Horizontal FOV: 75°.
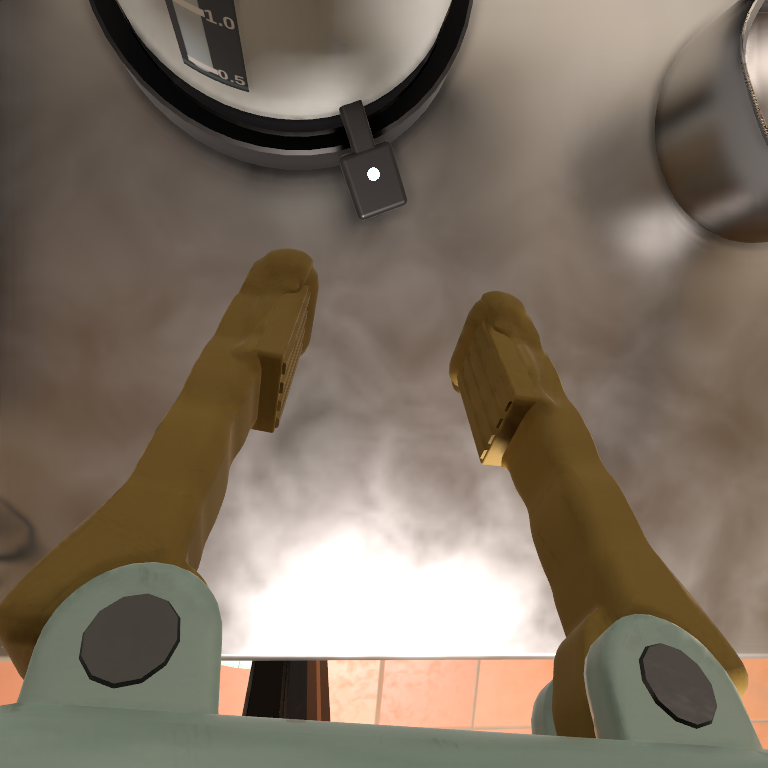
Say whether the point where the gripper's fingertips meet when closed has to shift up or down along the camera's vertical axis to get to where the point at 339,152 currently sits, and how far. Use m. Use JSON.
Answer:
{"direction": "up", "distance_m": 0.096}

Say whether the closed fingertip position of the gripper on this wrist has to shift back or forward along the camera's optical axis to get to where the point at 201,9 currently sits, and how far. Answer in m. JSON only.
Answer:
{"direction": "forward", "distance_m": 0.030}

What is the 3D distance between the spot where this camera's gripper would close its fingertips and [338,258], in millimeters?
142

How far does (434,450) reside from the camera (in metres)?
0.281

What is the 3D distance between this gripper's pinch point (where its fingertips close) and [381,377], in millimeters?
139

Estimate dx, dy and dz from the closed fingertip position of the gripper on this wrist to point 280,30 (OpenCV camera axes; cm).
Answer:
(-3.6, -10.4, 3.6)

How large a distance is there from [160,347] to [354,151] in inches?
5.38

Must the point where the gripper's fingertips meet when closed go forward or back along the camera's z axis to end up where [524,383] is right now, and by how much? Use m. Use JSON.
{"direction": "back", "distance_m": 0.027}

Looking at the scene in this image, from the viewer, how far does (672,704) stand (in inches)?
2.32

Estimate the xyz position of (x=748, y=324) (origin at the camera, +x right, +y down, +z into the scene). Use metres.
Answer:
(0.221, -0.036, 0.303)

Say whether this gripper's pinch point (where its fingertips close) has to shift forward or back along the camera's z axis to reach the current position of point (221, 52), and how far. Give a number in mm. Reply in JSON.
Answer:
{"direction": "forward", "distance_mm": 49}

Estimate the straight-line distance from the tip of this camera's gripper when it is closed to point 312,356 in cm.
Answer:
13.8

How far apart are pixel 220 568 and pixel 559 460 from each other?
0.748 feet

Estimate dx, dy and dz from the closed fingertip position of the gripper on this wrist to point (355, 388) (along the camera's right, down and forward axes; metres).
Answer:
(-0.017, 0.019, 0.137)

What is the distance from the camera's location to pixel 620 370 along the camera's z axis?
293 millimetres

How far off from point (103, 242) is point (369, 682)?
1.280 metres

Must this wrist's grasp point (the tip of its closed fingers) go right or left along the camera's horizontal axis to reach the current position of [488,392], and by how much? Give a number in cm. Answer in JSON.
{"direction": "right", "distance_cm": 2.3}

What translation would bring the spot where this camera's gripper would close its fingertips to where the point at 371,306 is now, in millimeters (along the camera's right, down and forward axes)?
(-8, -25, 135)

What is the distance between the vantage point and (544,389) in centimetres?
11.1

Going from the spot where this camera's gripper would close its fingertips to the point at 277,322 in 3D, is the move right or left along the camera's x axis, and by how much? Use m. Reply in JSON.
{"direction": "left", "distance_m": 0.023}
